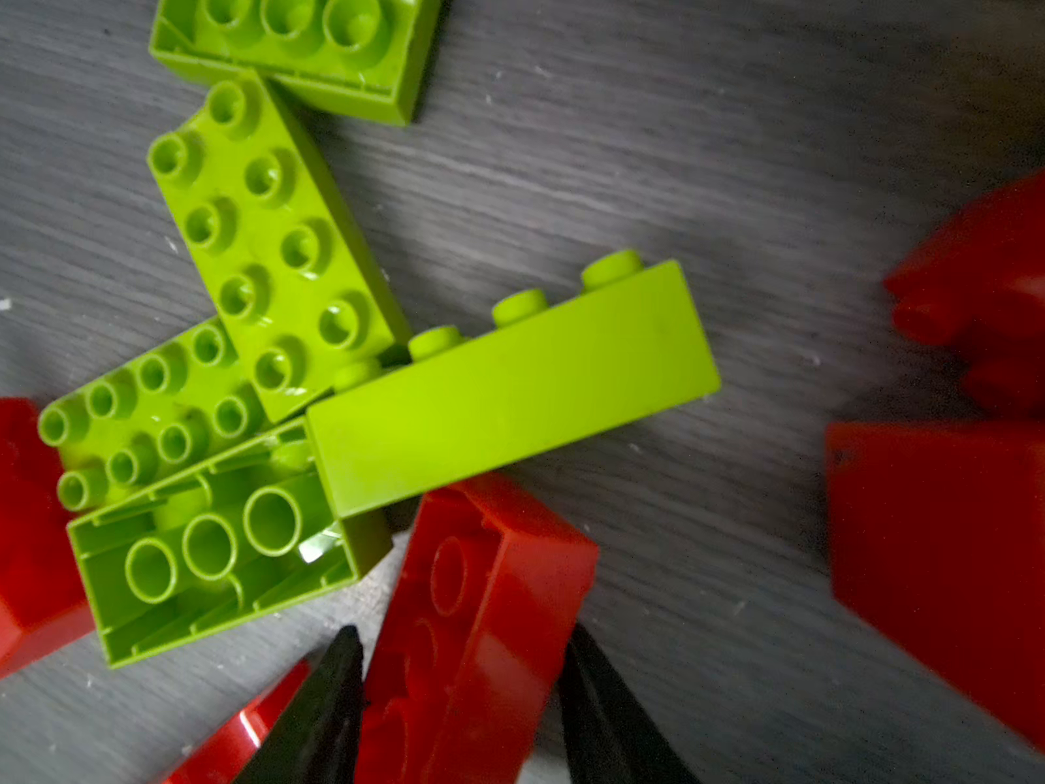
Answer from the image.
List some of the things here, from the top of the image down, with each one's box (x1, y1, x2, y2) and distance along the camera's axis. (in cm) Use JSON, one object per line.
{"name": "green toy brick", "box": [150, 0, 442, 125], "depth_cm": 9.5}
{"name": "green toy brick", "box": [149, 71, 411, 422], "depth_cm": 8.9}
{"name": "green toy brick", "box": [306, 251, 720, 514], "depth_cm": 6.5}
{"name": "green toy brick", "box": [38, 318, 269, 512], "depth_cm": 10.4}
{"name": "green toy brick", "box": [68, 419, 391, 668], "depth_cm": 8.8}

